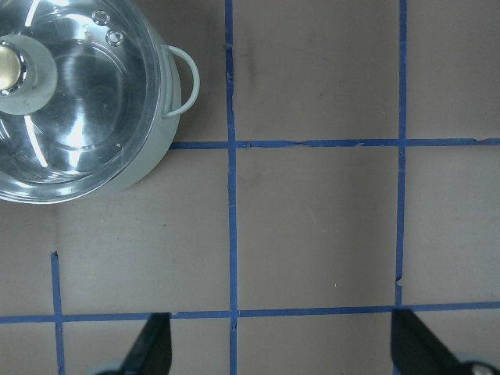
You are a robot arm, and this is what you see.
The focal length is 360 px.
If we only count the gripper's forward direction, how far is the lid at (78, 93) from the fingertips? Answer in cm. 24.7 centimetres more.
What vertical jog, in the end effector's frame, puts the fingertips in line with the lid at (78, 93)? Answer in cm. Shift 13.3 centimetres up.
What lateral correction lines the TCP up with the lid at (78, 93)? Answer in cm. About 20.0 centimetres left, I think.
